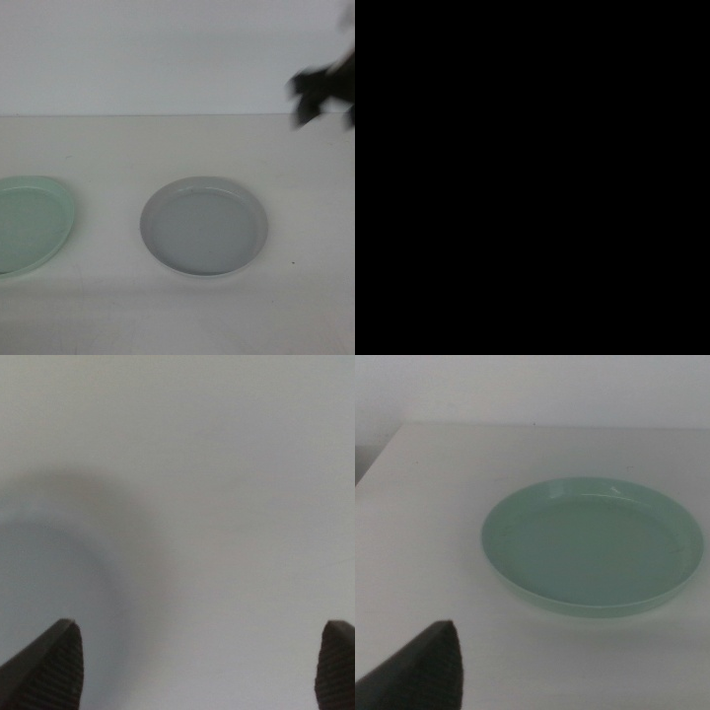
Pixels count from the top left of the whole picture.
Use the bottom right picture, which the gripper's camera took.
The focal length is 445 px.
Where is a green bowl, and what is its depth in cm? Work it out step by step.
Location: (593, 543)
Endpoints: (481, 536), (700, 557)
Apparent size = √((700 − 481)² + (557 − 536)²) = 220 px
Actual size ≈ 17.7 cm
Depth = focal length × actual size / apparent size = 445 × 17.7 / 220 = 35.8 cm
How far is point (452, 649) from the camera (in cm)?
11.0
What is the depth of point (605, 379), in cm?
57.5
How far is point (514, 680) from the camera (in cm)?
26.6
